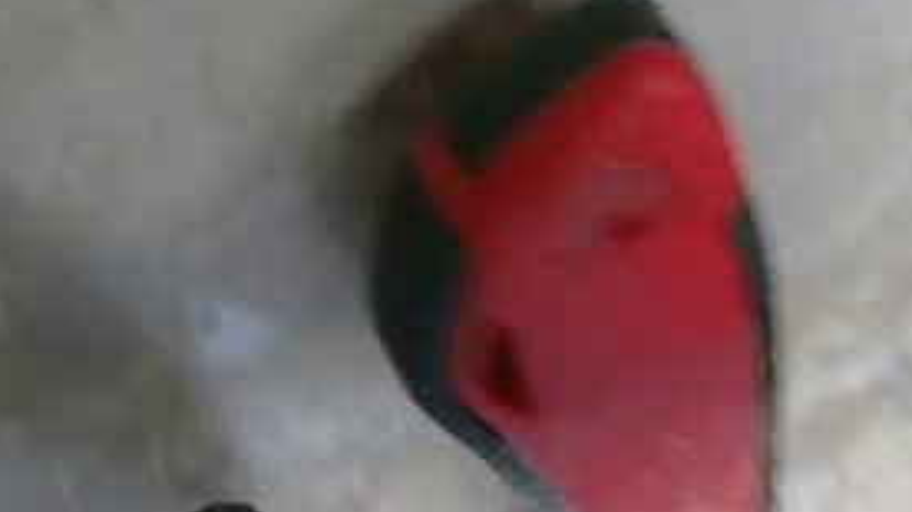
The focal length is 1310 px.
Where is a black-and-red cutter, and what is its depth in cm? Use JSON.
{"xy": [570, 285], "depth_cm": 12.1}
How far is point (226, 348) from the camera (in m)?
0.14
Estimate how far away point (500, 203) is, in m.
0.12
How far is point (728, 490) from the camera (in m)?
0.16
